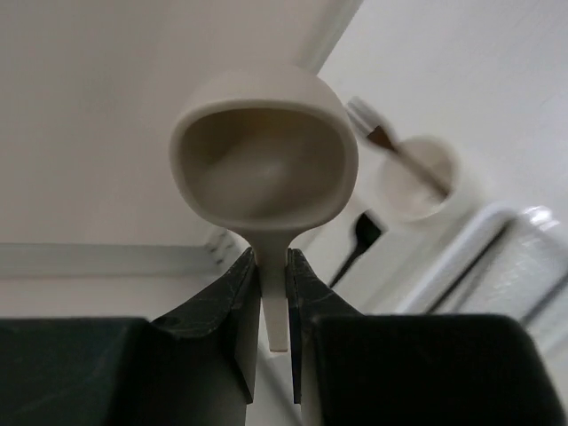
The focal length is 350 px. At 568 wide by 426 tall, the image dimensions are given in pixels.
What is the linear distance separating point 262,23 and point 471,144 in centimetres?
29.4

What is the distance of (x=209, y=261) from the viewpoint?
669 millimetres

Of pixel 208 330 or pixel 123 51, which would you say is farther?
pixel 123 51

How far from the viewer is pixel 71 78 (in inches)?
14.41

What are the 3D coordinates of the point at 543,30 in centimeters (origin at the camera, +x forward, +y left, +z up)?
(31.9, -23.8, 17.3)

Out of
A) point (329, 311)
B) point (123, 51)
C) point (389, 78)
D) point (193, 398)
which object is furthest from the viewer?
point (389, 78)

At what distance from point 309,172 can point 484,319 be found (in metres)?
0.075

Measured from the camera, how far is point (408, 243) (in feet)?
1.207

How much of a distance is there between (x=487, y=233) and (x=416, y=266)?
0.083m

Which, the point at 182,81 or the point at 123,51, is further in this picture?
the point at 182,81

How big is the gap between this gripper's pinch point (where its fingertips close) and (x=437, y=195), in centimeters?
27.2

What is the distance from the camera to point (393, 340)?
0.106 feet

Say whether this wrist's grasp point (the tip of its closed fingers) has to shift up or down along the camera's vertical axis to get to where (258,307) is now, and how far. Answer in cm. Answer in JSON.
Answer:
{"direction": "down", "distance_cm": 1.8}

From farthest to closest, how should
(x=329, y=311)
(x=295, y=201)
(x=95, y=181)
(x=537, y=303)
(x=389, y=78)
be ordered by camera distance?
(x=95, y=181)
(x=389, y=78)
(x=537, y=303)
(x=295, y=201)
(x=329, y=311)

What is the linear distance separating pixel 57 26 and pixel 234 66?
0.658ft

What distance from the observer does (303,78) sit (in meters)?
0.095

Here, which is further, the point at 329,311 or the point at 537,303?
the point at 537,303

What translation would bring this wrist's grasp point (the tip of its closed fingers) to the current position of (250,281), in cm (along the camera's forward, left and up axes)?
(-4.1, 0.5, -0.4)

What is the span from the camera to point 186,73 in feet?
1.416

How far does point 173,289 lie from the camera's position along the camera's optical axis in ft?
2.108

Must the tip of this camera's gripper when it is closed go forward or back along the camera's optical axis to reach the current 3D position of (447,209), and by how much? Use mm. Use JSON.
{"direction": "forward", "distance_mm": 161}

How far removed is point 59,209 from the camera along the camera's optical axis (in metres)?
0.463

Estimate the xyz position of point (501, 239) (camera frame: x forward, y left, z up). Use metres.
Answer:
(0.322, -0.202, -0.020)

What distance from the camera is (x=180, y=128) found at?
0.289 ft

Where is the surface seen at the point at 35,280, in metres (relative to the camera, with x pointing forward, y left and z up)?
(0.491, 0.358, -0.090)

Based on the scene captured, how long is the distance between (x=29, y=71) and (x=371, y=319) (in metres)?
0.435

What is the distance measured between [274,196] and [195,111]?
34 millimetres
